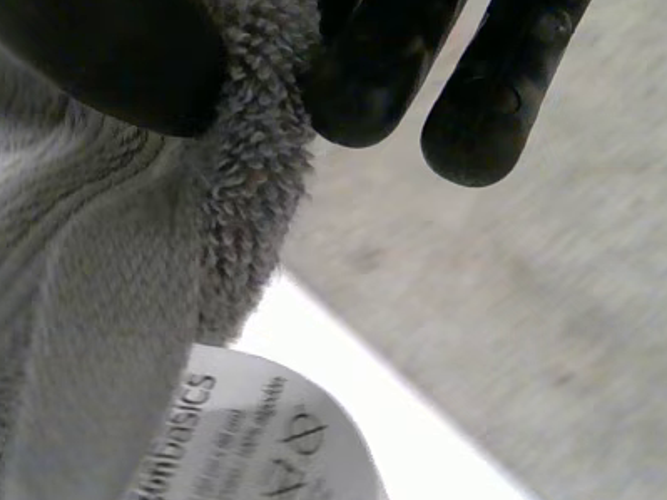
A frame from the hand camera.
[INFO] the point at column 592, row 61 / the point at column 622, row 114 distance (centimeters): 5.0
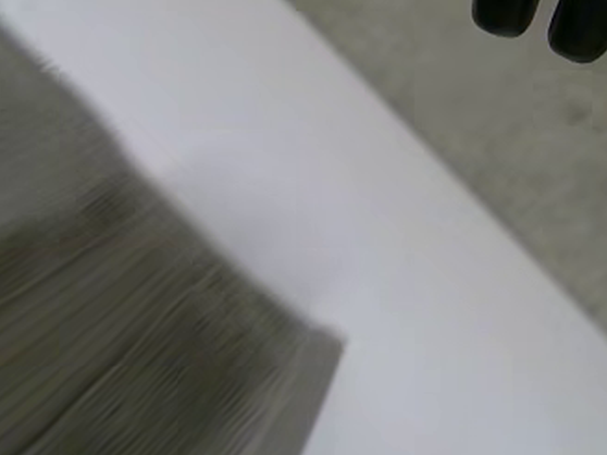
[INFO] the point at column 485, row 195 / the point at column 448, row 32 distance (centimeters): 13.7
